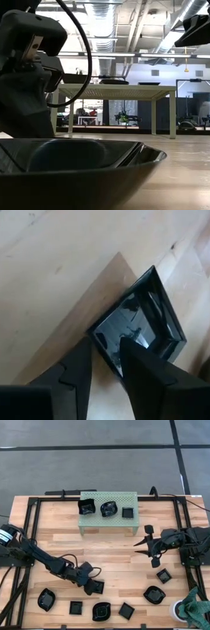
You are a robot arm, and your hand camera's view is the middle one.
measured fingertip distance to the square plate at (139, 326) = 0.028 metres
